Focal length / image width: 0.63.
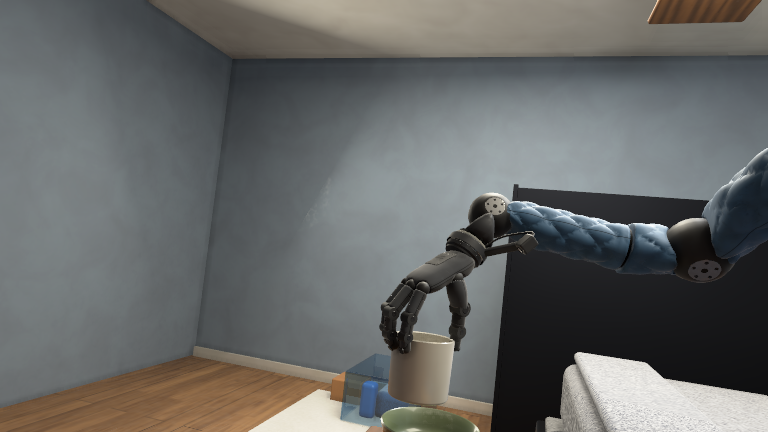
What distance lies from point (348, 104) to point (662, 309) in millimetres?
2755

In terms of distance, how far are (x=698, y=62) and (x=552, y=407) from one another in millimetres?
2560

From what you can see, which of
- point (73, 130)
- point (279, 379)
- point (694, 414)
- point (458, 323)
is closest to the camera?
point (458, 323)

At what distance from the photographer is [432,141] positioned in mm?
3937

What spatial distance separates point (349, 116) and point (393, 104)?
15.39 inches

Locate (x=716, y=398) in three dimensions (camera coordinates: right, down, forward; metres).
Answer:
(1.314, 0.721, 1.950)

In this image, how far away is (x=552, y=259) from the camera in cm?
299.9

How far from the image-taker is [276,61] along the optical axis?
173.64 inches

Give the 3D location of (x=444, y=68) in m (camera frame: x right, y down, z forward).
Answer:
(0.485, -1.183, 3.961)

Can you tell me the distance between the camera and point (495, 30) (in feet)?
11.157

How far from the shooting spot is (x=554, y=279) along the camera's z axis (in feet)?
9.795

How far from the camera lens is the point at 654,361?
2.796 metres

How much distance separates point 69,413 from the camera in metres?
2.819

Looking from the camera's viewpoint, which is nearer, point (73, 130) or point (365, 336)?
point (73, 130)

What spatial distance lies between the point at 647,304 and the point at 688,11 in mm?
1600

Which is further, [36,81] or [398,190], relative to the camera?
[398,190]

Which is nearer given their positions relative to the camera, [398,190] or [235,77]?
[398,190]

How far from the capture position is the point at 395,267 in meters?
3.934

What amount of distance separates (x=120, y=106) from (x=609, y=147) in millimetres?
3450

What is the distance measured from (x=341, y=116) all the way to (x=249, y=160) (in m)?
0.934

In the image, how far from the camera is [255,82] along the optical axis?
4.454 metres

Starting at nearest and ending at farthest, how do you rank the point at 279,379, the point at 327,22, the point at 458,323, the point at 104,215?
1. the point at 458,323
2. the point at 104,215
3. the point at 327,22
4. the point at 279,379

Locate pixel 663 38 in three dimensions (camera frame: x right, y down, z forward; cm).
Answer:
(184.1, -116.9, 325.1)
